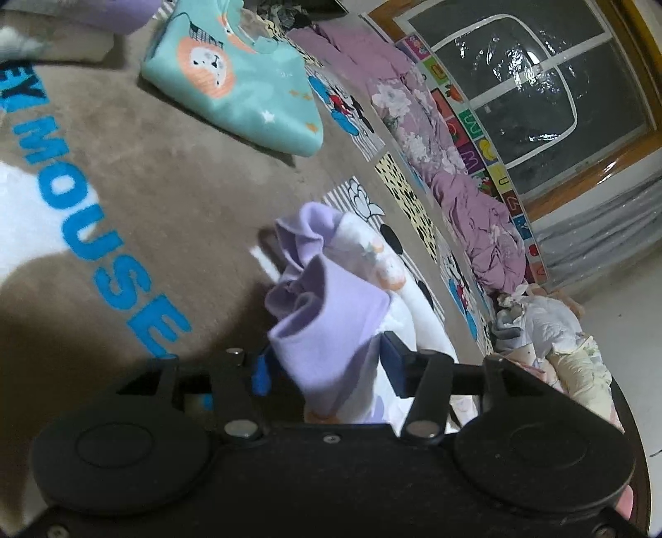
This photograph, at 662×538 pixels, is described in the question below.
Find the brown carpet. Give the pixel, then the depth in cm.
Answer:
(166,199), 16.1 cm

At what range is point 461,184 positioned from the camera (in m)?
1.30

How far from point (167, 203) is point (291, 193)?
0.14 metres

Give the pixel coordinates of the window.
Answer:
(517, 83)

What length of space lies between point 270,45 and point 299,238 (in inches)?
11.08

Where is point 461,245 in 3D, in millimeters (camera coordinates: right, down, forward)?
(590, -97, 1328)

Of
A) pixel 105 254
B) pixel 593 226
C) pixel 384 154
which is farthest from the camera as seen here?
pixel 593 226

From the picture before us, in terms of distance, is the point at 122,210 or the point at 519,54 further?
the point at 519,54

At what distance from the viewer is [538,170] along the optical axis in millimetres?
1461

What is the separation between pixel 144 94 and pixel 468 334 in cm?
73.3

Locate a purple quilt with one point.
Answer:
(455, 166)

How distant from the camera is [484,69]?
4.131ft

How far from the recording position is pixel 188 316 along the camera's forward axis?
14.4 centimetres

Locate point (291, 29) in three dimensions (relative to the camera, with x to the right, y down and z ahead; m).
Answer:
(-0.193, -1.108, 1.118)

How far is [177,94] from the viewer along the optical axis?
186 millimetres

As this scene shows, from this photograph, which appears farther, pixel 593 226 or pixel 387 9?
pixel 593 226

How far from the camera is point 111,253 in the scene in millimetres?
119

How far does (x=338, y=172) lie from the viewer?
430mm

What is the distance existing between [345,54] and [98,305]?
4.658 ft

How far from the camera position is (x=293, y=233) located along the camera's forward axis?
0.18 meters
